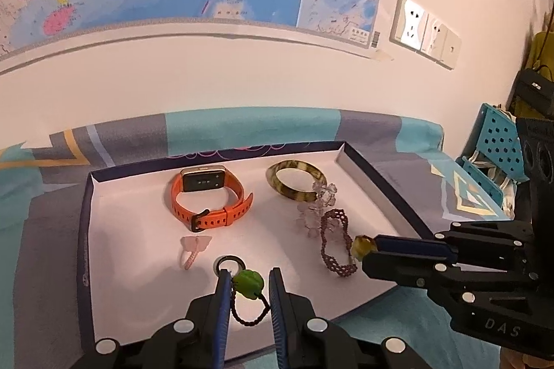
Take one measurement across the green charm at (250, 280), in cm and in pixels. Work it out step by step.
Real size ≈ 1.4 cm
Edge pixels: (242, 294), (255, 272)
Size in pixels = √((255 − 242)² + (294 − 272)²) = 26 px
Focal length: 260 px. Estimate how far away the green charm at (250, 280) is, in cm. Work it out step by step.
Depth = focal length × real size / size in pixels = 260 × 1.4 / 26 = 14.0 cm
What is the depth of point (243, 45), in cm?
25.8
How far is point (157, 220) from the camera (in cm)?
21.5
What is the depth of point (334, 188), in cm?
24.9
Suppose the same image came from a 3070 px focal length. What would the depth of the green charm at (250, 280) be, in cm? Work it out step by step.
Depth = focal length × real size / size in pixels = 3070 × 1.4 / 26 = 165.3 cm
